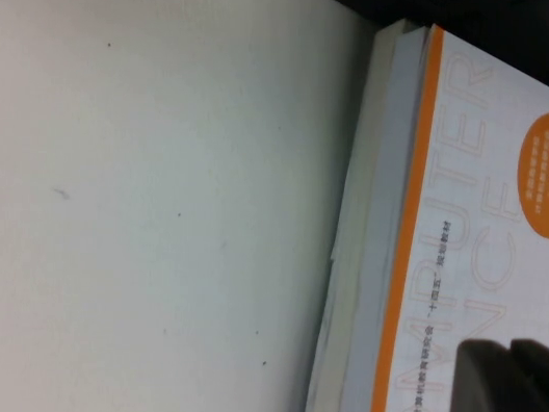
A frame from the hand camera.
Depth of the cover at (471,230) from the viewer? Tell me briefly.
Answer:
Maybe 254mm.
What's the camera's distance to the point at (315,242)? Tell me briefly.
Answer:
The camera is 274mm from the point at (315,242).
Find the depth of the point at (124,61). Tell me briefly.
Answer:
The point at (124,61) sits about 229mm away.
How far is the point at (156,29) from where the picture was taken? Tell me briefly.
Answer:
Approximately 238mm.
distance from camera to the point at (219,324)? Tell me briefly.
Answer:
243mm from the camera.
